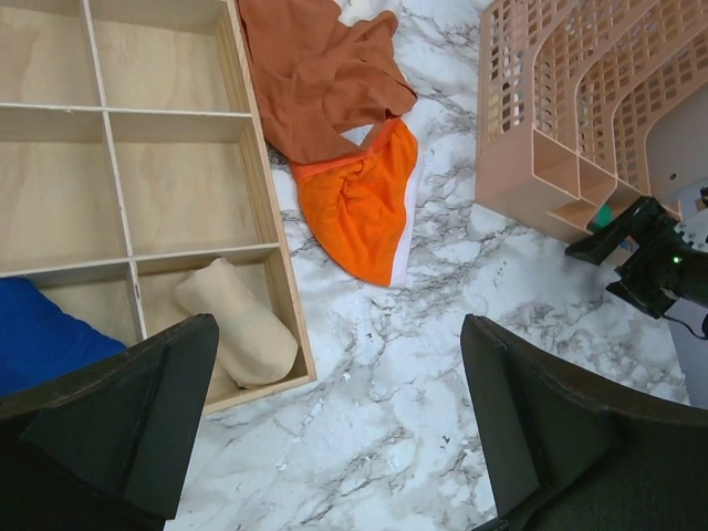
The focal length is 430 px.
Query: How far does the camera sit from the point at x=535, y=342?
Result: 54.8 centimeters.
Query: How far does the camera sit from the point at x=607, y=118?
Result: 65.2 centimeters.
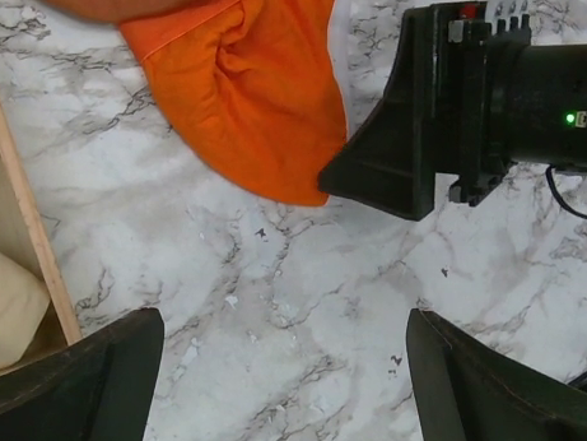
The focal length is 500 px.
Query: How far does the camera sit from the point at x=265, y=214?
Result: 32.5 centimeters.
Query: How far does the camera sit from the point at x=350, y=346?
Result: 34.2 centimeters.
